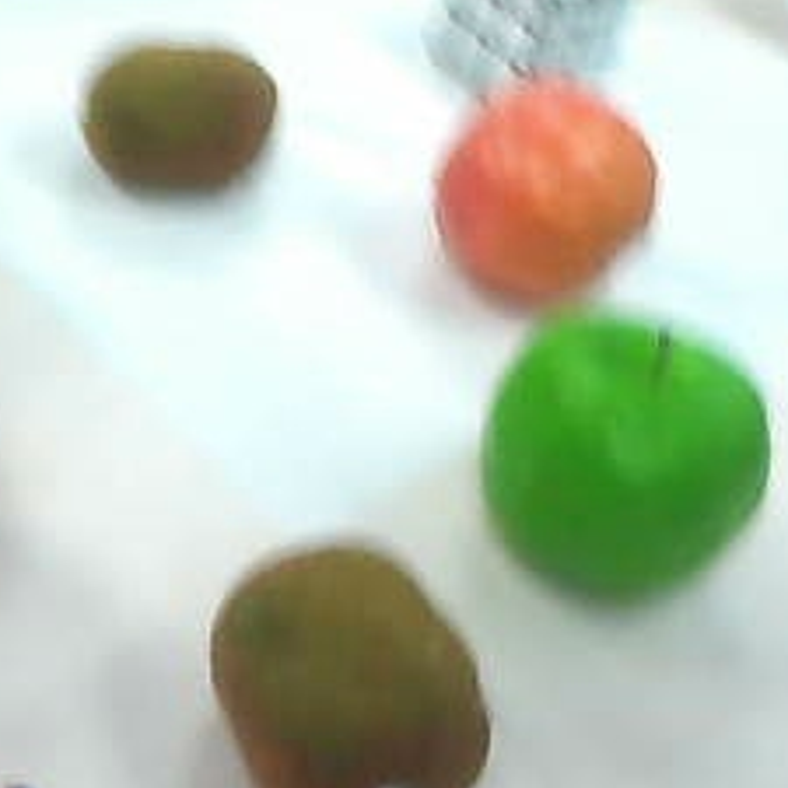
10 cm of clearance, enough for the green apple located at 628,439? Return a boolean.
True

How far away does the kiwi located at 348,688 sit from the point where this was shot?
34.6 cm.

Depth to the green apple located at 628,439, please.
40.7 cm.

